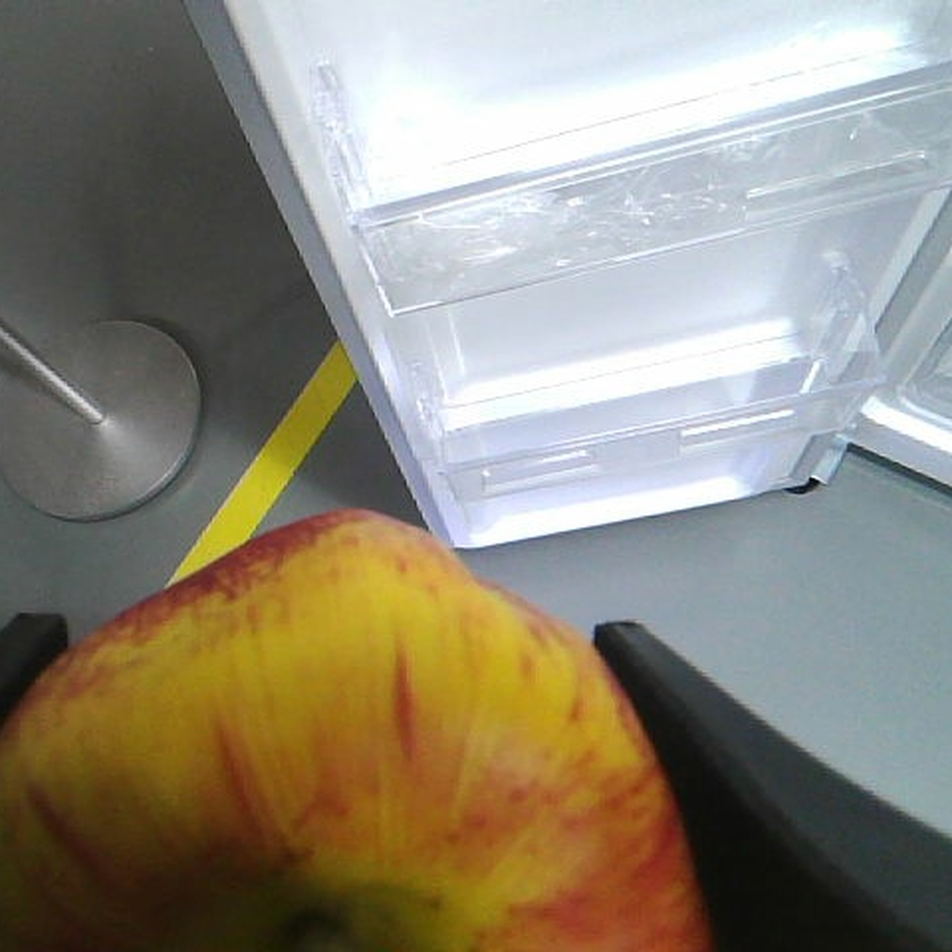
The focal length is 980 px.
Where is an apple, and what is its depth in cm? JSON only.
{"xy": [334, 744], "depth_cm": 8.1}
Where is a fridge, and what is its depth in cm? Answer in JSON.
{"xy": [639, 248], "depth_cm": 42.7}
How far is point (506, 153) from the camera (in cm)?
44.4
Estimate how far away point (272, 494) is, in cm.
119.9
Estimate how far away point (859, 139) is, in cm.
40.7
